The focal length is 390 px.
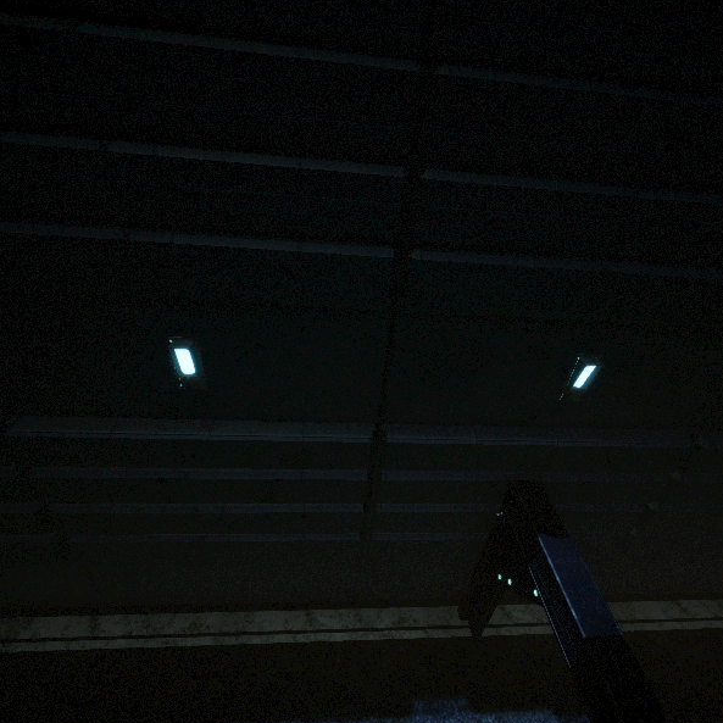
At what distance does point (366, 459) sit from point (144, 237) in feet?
15.3

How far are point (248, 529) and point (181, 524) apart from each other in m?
1.26

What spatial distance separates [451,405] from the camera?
21.4 ft

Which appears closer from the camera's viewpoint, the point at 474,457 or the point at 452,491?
the point at 474,457

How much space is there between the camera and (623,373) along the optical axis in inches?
249

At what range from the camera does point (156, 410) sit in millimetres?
6303

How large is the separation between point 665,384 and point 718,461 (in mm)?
2441

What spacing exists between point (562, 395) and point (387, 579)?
20.4ft

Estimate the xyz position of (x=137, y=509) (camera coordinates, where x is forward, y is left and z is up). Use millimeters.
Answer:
(7323, 4171, -2755)

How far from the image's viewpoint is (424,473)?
7.23 meters

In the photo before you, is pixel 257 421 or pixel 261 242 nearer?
pixel 261 242

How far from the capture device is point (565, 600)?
5.50m

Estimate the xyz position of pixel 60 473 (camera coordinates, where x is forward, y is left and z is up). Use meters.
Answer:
(6.73, 5.12, -1.92)

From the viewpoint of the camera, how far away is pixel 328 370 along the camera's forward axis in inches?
237

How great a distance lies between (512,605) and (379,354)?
8609 mm

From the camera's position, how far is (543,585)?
6.10 m

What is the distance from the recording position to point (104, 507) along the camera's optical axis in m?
7.28

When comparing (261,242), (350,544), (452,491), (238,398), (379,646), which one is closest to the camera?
(261,242)

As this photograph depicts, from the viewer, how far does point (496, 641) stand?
935 centimetres

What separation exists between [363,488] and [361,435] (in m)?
1.26

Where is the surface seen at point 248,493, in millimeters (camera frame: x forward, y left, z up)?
(7160, 2072, -2420)

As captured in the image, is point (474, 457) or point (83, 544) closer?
point (474, 457)

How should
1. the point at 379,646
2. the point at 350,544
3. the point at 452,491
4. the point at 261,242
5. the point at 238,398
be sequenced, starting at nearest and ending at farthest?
the point at 261,242
the point at 238,398
the point at 452,491
the point at 350,544
the point at 379,646
